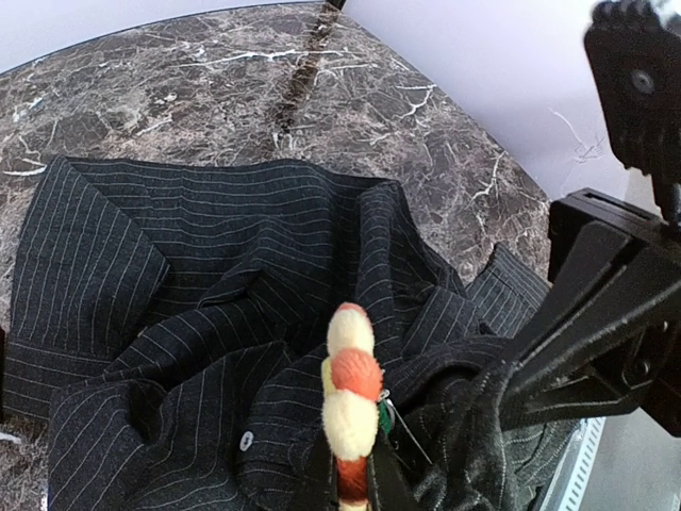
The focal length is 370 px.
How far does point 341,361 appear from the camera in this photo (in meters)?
0.09

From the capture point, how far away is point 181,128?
332mm

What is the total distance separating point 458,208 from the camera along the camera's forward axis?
1.444 feet

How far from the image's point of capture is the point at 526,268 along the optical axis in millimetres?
427

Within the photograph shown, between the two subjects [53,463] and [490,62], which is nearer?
[53,463]

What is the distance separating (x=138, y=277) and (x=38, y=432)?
0.14 meters

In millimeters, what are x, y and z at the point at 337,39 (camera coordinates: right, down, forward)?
(5, -364, 549)

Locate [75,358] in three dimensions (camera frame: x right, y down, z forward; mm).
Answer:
(-170, 68, 190)

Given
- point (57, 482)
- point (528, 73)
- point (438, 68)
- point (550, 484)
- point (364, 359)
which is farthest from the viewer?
point (438, 68)

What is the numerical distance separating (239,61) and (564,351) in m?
0.47

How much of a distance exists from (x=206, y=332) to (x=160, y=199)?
132 millimetres

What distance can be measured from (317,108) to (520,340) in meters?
0.40

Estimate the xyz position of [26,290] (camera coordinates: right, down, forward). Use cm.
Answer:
(-22.5, 2.6, 19.8)

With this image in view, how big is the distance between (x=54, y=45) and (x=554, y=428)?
599 mm

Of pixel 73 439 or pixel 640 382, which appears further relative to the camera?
pixel 73 439

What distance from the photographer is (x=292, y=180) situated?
12.22 inches

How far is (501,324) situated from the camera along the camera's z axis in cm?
36.7

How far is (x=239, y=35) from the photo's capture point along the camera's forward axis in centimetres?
45.1

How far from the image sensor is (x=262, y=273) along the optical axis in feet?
0.82

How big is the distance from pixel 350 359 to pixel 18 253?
273 millimetres

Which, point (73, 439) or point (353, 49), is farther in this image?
point (353, 49)

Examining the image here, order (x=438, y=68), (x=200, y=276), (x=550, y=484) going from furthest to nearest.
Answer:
1. (x=438, y=68)
2. (x=550, y=484)
3. (x=200, y=276)

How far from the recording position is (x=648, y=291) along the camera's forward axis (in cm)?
8.1

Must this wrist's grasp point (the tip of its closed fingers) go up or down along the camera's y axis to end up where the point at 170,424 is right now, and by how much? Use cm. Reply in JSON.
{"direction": "down", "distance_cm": 2.5}

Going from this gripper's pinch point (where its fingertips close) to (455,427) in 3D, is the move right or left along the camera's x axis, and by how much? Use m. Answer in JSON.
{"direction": "right", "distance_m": 0.034}

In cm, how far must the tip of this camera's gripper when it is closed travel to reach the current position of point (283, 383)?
11.5

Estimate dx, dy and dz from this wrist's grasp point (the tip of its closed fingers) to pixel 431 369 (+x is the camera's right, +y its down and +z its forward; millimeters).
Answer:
(35, -9, 41)
